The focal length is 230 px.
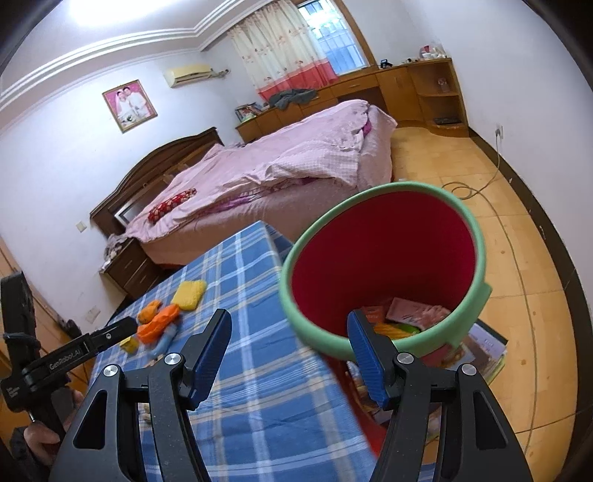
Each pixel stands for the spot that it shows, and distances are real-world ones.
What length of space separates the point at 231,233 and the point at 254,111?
9.867 feet

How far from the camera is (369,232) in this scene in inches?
13.61

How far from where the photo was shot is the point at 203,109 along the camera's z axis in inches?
106.26

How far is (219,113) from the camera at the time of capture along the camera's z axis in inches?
116.40

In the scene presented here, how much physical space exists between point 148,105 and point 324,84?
7.708ft

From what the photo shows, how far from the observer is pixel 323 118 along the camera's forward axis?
1.554m

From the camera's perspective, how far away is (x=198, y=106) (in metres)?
2.622

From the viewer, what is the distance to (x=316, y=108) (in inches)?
102.78

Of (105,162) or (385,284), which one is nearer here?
(385,284)

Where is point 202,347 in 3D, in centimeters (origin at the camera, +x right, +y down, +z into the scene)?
(-3.5, 3.7, 8.0)

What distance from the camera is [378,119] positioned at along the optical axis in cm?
144.1

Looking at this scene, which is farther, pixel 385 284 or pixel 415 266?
pixel 385 284

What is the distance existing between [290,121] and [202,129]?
124.4 centimetres

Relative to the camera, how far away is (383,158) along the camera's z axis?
43.69 inches

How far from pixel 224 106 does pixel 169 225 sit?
2753mm

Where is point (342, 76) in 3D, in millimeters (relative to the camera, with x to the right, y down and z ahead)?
(707, -2466, 2426)

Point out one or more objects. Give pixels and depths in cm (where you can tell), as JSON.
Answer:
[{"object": "orange wrapper", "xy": [159, 323], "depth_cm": 30.9}, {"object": "yellow pack", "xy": [189, 293], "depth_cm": 37.6}, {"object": "cable", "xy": [476, 192]}, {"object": "blue plaid cloth", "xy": [241, 267], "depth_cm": 39.0}]

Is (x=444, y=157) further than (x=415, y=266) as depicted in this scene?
Yes
